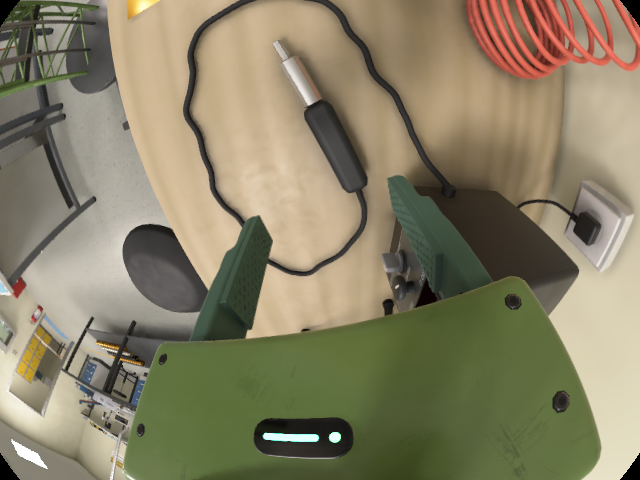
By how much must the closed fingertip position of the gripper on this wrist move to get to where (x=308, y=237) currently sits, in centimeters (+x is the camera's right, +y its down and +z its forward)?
(-2.0, 1.7, 18.2)

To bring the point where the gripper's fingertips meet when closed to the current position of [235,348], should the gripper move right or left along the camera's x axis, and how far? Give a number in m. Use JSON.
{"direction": "left", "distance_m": 0.025}

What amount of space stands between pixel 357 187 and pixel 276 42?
180 mm

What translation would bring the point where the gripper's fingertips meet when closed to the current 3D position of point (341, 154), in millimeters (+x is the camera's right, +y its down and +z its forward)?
(19, -68, 83)

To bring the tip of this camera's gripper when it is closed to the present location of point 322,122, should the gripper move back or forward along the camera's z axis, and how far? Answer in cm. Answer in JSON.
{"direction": "forward", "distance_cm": 6.3}

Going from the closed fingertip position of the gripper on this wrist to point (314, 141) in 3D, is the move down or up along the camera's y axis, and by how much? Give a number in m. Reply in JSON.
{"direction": "up", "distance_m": 0.092}

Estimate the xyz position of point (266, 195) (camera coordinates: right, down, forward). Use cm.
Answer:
(-6.8, -5.7, 28.7)

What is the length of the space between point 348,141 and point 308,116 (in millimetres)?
49

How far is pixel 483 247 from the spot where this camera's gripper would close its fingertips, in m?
0.14

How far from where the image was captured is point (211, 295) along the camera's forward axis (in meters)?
0.09

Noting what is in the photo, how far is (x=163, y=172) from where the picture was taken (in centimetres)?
25.7

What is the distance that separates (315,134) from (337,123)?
2.5 cm

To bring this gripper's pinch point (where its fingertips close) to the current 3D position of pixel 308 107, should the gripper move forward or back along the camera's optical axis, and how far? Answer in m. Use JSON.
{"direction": "forward", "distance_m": 0.061}

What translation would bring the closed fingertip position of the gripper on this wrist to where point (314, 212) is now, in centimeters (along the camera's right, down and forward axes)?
(-1.1, -1.6, 15.9)

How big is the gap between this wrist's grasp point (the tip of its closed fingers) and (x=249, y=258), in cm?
5.8

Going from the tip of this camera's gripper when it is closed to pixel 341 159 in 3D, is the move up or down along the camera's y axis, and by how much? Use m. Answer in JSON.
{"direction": "up", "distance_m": 0.064}

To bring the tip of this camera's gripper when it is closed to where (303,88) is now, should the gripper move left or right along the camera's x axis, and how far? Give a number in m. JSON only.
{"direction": "left", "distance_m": 0.020}

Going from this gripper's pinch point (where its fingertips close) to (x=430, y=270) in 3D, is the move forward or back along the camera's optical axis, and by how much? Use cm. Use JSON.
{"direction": "back", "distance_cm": 6.5}

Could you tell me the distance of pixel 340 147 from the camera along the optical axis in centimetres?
22.4

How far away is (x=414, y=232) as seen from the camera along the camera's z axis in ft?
0.31
